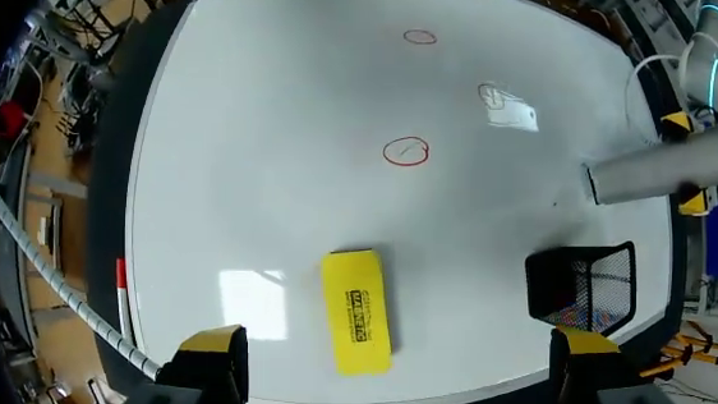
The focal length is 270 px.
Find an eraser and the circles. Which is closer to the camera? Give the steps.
Eraser: at (355, 310), depth: about 21.0 cm
Circles: at (405, 152), depth: about 25.7 cm
Depths: 21.0 < 25.7
Answer: eraser
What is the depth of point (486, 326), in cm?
25.1
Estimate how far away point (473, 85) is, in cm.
27.8
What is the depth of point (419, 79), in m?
0.268
